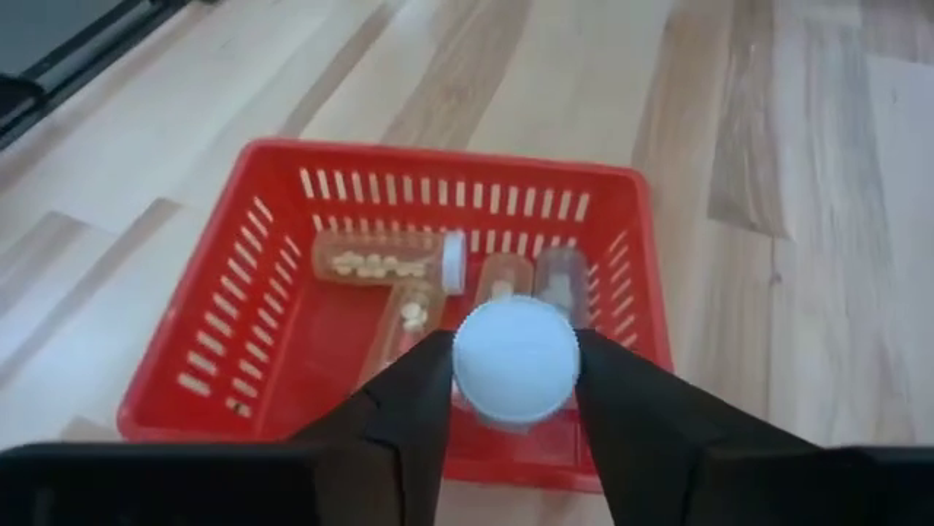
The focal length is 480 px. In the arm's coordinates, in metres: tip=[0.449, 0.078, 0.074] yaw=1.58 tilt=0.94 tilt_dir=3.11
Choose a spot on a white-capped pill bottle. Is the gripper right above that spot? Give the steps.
White-capped pill bottle: pixel (514, 360)
Going straight down, the gripper lands at: (514, 347)
Offset right in the picture ≈ -0.001 m
Offset up in the picture ≈ -0.008 m
Picture right, in the arm's axes = (cos(yaw), sin(yaw)) = (cos(1.58), sin(1.58)) = (-0.009, 1.000)
Picture up, in the arm's axes = (-sin(yaw), cos(yaw)) = (-1.000, -0.009)
Move = offset right × picture right + offset up × picture up = -0.001 × (-0.009, 1.000) + (-0.008) × (-1.000, -0.009) = (0.008, -0.001) m
Goal = tip + move = (0.449, 0.078) + (0.008, -0.001) = (0.457, 0.077) m
Distance to move = √(0.008² + (-0.001)²) = 0.008 m
Lined up (within 0.02 m)? 0.008 < 0.02, so yes
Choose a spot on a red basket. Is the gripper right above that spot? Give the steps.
Red basket: pixel (234, 316)
Going straight down, the gripper lands at: (514, 347)
Offset right in the picture ≈ -0.093 m
Offset up in the picture ≈ 0.035 m
Picture right, in the arm's axes = (cos(yaw), sin(yaw)) = (cos(1.58), sin(1.58)) = (-0.009, 1.000)
Picture up, in the arm's axes = (-sin(yaw), cos(yaw)) = (-1.000, -0.009)
Move = offset right × picture right + offset up × picture up = -0.093 × (-0.009, 1.000) + 0.035 × (-1.000, -0.009) = (-0.034, -0.093) m
Goal = tip + move = (0.449, 0.078) + (-0.034, -0.093) = (0.415, -0.015) m
Distance to move = √((-0.034)² + (-0.093)²) = 0.099 m
Lined up (within 0.02 m)? 0.099 ≥ 0.02, so no
